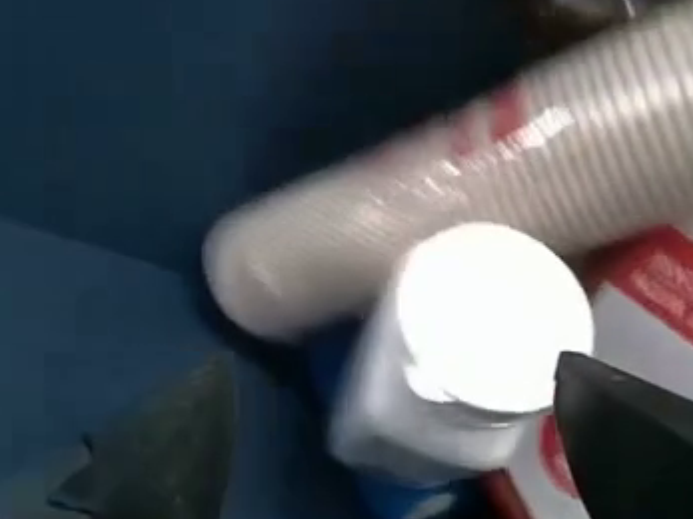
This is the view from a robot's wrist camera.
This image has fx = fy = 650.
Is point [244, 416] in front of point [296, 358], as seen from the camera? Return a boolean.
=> true
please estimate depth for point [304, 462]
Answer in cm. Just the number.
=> 19.3
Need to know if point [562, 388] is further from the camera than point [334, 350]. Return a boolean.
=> false
